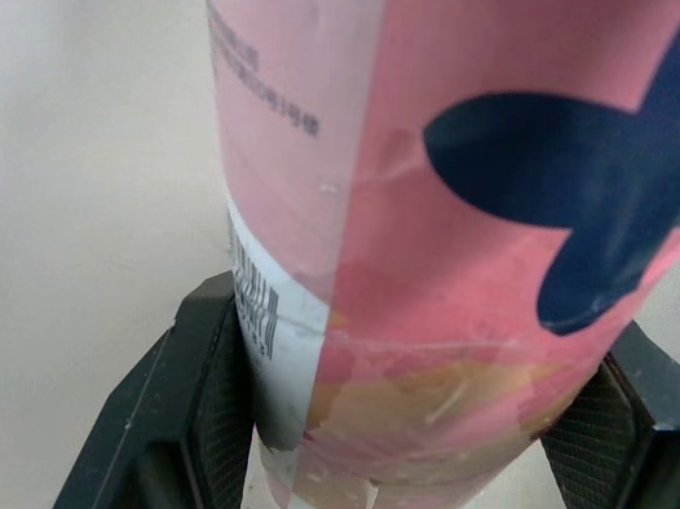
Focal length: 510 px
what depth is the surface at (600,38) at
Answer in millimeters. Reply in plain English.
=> About 39 mm.
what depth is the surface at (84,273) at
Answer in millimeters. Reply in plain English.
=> About 121 mm.
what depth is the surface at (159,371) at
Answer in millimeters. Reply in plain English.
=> About 64 mm.
